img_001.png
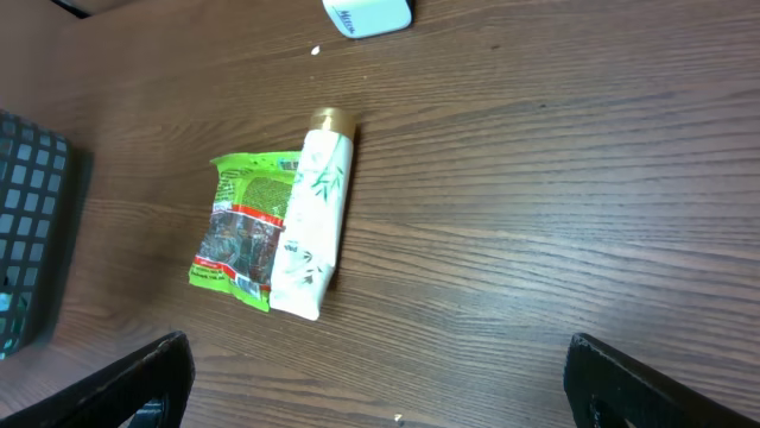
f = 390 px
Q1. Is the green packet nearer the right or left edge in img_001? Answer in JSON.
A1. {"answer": "left"}

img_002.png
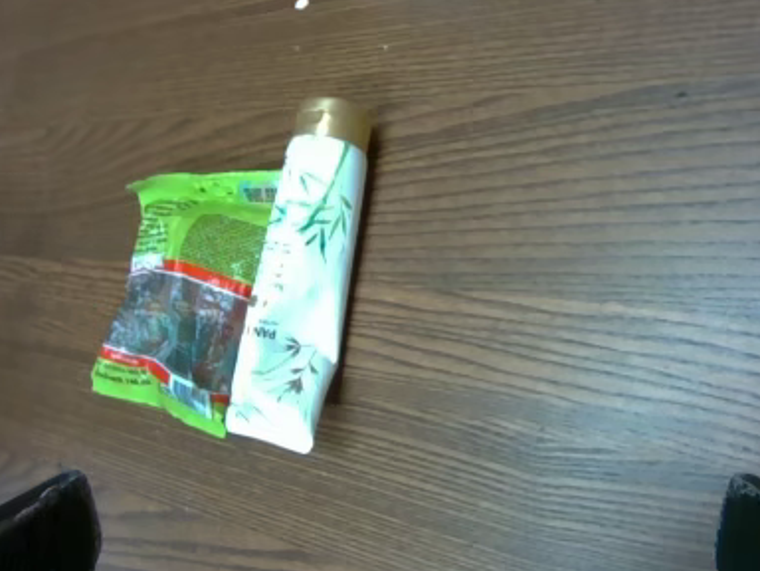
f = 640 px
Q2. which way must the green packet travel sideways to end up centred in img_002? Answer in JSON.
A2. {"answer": "right"}

